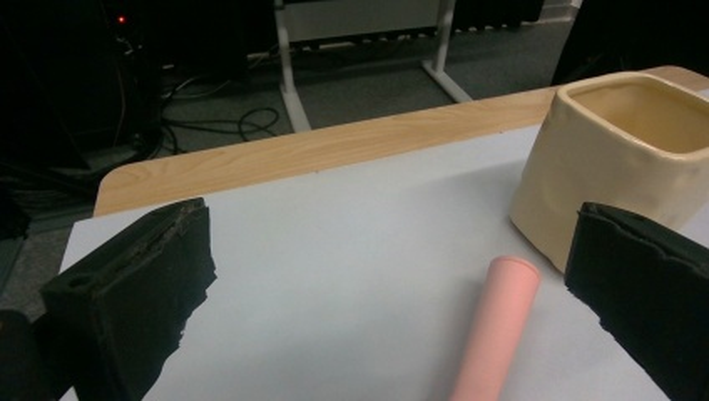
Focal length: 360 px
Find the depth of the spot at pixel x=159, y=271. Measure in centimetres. I'd estimate 6.8 cm.
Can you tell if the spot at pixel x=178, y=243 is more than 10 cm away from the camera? No
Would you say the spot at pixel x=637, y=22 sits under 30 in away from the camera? No
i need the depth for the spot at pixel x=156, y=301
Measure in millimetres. The spot at pixel x=156, y=301 sits about 66 mm away.
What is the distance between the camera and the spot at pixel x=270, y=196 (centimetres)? Roughly 30.8 cm from the viewpoint.
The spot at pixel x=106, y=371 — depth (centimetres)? Approximately 5.5 cm.
